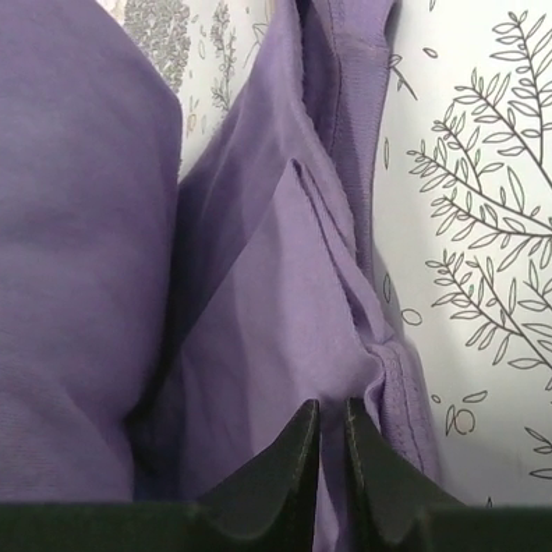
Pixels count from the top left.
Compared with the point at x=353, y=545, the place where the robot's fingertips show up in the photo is higher.
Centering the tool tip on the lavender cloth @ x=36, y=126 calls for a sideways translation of 7 centimetres left.
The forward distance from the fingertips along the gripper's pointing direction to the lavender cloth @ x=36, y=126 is 3 centimetres.
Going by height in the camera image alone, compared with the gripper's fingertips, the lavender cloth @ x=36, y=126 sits higher.
